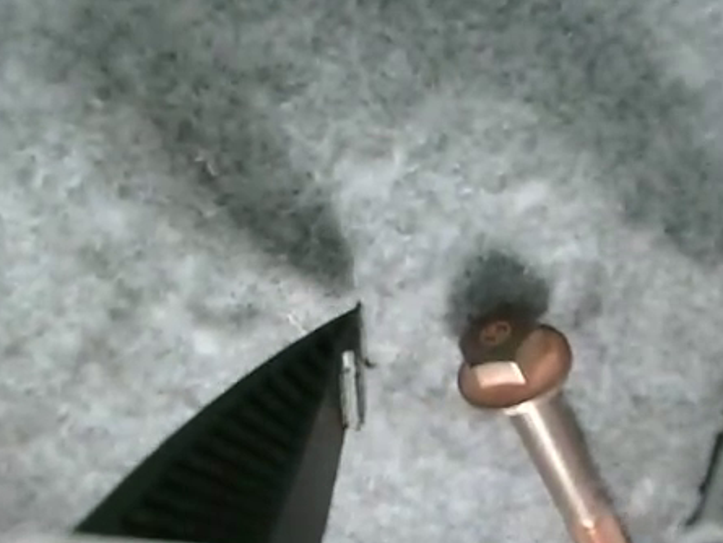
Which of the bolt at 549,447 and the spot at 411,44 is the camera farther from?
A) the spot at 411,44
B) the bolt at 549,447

B

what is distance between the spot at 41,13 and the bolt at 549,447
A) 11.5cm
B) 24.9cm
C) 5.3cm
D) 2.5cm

A

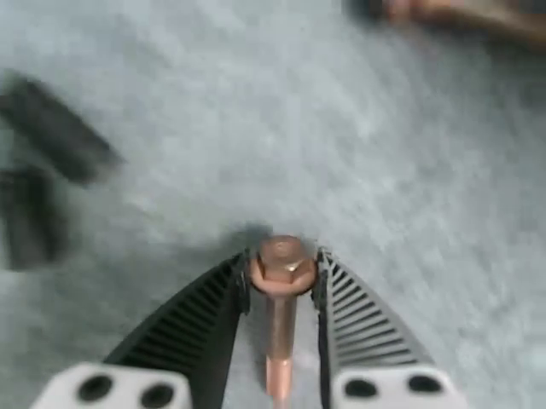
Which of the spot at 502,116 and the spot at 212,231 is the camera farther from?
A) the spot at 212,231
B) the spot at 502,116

A

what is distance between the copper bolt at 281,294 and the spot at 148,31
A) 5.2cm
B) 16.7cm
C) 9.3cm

C

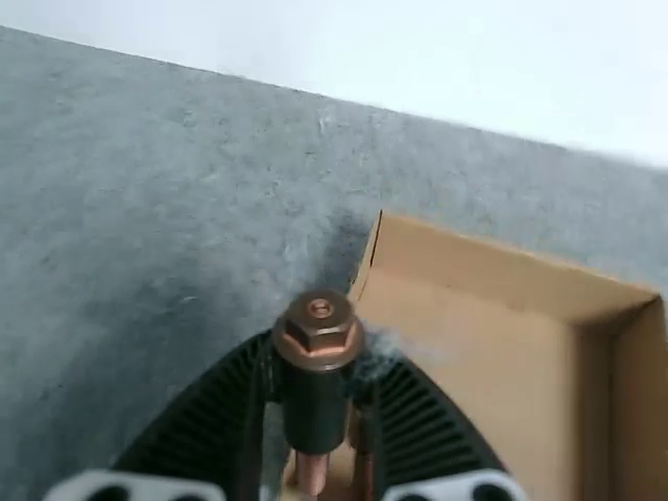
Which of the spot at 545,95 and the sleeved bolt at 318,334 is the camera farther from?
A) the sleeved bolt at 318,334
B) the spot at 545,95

B

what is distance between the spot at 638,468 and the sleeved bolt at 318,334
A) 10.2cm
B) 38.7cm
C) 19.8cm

C

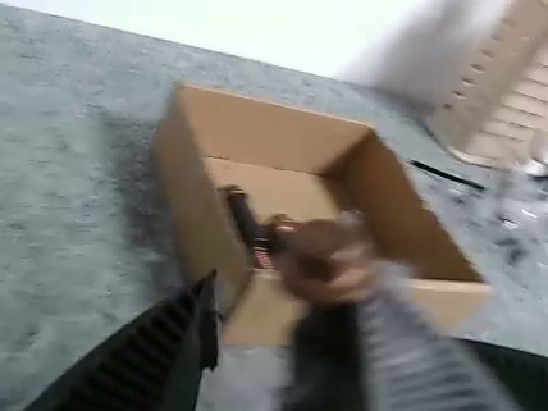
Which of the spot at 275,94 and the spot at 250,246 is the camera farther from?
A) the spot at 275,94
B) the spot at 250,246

A

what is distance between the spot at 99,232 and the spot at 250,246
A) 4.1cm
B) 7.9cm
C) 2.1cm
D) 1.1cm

B

